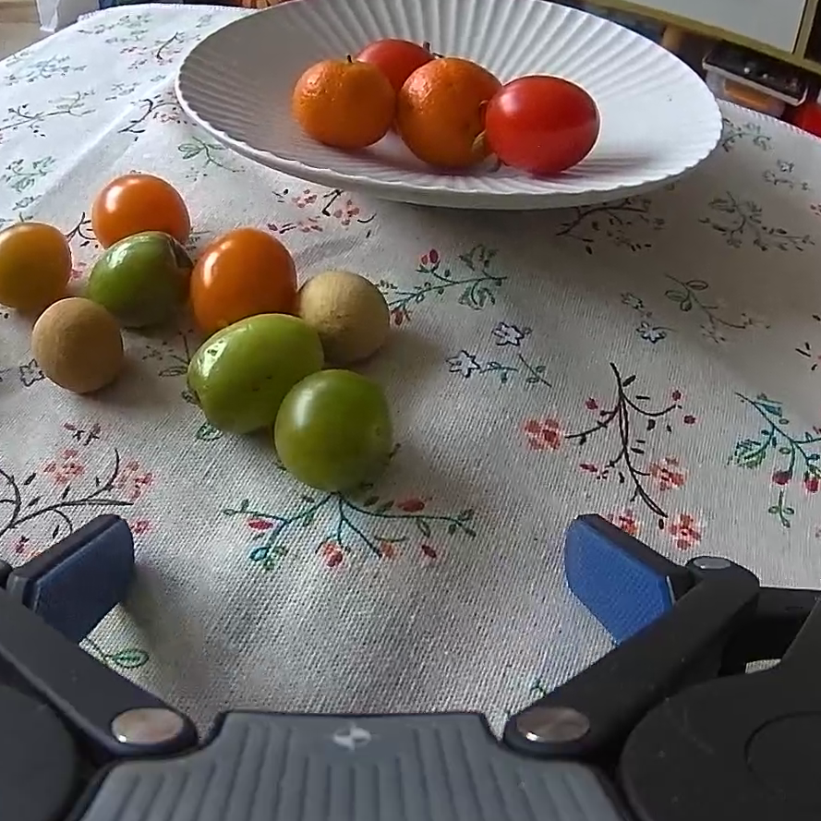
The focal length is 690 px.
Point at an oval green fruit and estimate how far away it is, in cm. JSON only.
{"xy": [244, 368], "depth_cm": 15.9}
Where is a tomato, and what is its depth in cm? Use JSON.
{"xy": [541, 123], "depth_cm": 20.1}
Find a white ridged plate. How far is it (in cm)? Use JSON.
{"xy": [234, 85], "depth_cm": 24.9}
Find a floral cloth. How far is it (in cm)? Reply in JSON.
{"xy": [782, 360], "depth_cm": 18.9}
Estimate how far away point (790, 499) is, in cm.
15.4
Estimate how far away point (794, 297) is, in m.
0.21
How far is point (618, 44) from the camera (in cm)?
27.3
